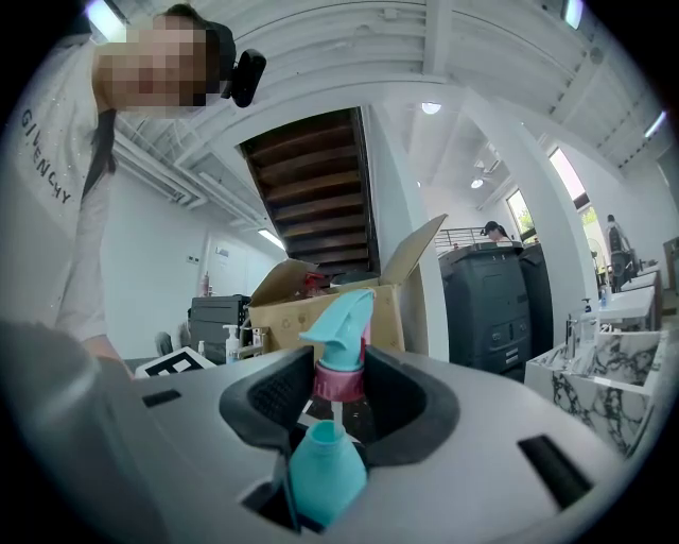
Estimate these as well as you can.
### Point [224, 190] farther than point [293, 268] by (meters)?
Point [224, 190] is farther by 1.05 m.

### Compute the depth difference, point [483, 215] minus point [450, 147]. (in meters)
1.25 m behind.

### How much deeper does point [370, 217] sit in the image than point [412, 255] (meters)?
It's 1.45 m farther away.

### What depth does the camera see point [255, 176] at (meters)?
Estimated at 1.55 m.

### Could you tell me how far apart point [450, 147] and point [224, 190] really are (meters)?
About 5.72 m apart.

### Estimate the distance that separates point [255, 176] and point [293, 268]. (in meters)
Straight line: 1.57 m.

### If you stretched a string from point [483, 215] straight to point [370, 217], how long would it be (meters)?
The distance is about 5.99 m.

